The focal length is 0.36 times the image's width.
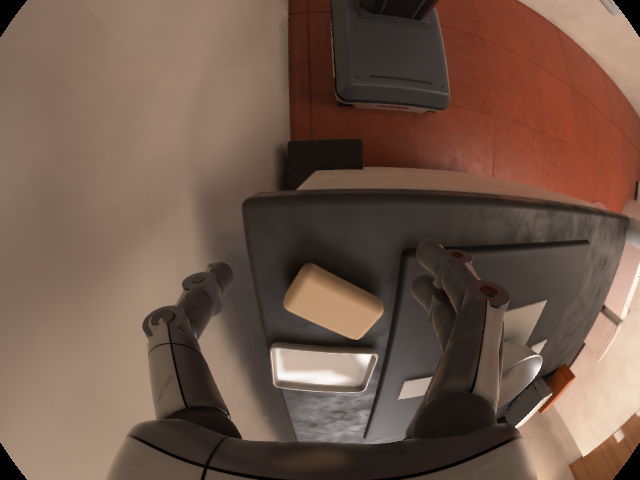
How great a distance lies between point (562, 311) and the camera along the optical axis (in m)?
0.228

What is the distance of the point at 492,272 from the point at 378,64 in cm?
79.5

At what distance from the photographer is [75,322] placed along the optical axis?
0.257 ft

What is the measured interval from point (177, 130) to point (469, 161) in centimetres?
125.3

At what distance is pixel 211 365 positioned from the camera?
25.5cm

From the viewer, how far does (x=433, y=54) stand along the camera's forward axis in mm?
596

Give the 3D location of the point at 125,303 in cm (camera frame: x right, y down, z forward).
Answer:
(-15.6, 5.1, 13.1)

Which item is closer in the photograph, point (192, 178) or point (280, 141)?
point (192, 178)

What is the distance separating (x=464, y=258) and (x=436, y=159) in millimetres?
1104

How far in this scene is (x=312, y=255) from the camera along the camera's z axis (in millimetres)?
212

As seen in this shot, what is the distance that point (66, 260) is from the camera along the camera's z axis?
3.08 inches

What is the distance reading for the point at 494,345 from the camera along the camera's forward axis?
0.045m

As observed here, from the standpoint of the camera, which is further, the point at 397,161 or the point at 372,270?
the point at 397,161

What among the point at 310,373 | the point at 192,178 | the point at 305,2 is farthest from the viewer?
the point at 305,2

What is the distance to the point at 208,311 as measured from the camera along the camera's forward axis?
0.093m

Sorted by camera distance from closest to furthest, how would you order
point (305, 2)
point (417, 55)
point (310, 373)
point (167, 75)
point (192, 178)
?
point (167, 75) < point (192, 178) < point (310, 373) < point (417, 55) < point (305, 2)

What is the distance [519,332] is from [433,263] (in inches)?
12.08

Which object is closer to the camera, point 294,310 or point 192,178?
point 294,310

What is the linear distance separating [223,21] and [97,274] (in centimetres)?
41.1

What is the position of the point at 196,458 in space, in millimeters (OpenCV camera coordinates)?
(-19, 34, 20)

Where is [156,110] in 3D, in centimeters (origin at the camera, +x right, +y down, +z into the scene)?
(-15.9, -12.6, 15.6)

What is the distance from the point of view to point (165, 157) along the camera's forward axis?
185mm

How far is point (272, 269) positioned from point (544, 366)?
67.7cm
